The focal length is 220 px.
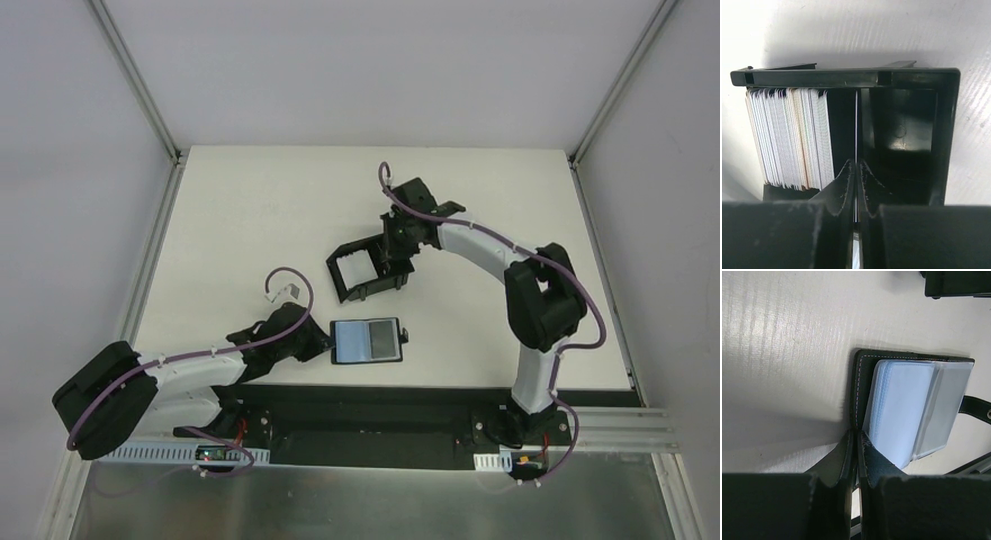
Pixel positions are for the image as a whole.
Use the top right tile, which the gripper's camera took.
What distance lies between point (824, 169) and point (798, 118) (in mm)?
43

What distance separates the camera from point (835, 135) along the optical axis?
154 millimetres

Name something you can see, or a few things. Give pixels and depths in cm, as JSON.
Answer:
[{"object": "credit cards", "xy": [790, 138], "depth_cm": 16.9}]

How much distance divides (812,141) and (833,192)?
7.9 cm

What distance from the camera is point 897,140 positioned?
183 mm

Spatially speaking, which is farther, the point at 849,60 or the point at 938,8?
the point at 849,60

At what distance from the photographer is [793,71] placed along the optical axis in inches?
5.13

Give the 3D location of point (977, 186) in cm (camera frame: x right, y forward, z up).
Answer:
(10.7, 19.0, -4.6)

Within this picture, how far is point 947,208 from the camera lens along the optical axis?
0.033m

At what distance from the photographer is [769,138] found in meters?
0.178

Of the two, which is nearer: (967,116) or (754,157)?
(967,116)

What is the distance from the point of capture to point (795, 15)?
196 millimetres

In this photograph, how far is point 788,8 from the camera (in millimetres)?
195

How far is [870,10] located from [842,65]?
4.9 cm

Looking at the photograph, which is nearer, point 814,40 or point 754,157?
point 814,40

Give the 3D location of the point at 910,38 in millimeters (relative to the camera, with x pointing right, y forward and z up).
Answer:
(42, 169, 74)

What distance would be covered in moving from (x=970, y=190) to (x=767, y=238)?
20.3cm

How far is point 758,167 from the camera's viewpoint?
28.7 centimetres
